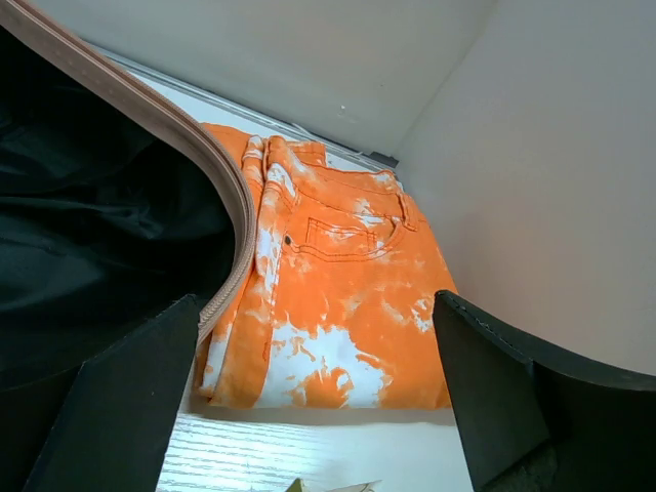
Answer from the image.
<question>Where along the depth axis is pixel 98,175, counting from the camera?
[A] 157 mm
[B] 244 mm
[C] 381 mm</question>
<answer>B</answer>
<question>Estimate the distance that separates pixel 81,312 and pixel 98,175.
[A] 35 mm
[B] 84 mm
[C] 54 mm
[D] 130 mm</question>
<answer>B</answer>
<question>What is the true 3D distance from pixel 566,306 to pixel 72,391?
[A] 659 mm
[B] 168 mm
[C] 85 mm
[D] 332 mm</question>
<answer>D</answer>
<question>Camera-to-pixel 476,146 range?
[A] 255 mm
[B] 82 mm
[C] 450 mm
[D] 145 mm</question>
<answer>C</answer>
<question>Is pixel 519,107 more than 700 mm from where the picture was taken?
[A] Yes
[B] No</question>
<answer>B</answer>
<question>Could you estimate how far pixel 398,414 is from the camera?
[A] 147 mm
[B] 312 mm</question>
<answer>B</answer>
